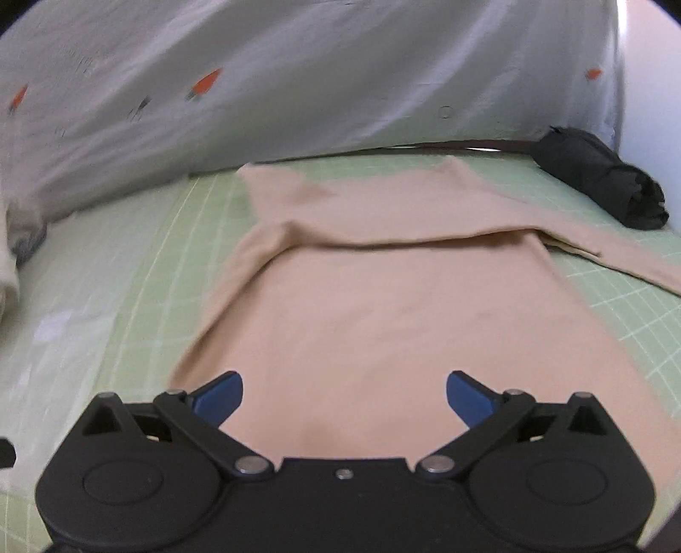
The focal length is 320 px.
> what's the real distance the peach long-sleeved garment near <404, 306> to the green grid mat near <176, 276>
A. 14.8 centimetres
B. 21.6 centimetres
B
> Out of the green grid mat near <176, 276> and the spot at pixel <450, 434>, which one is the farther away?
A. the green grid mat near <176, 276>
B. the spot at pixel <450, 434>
A
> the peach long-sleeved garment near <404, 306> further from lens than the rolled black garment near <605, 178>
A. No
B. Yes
A
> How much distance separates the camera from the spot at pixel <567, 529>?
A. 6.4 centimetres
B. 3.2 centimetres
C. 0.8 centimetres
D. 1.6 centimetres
B
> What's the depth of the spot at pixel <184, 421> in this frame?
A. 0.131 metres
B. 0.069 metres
B
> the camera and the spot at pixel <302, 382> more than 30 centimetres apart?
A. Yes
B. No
B
